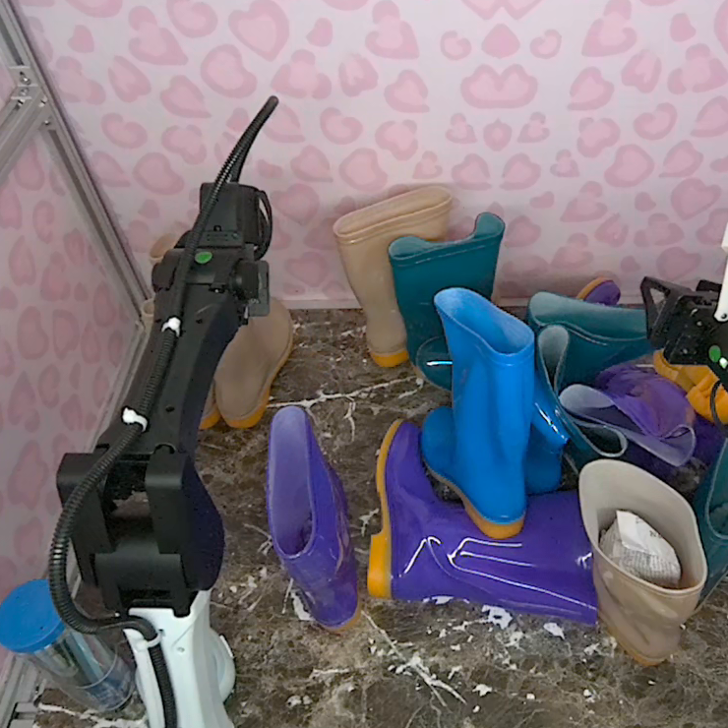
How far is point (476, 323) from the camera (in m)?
0.840
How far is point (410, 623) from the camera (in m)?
0.893
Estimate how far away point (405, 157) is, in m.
1.064
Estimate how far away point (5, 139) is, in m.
0.868
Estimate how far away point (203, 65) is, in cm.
95.7
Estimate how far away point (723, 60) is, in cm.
96.3
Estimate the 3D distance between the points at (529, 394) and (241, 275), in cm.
30.8
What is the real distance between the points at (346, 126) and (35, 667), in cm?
74.5
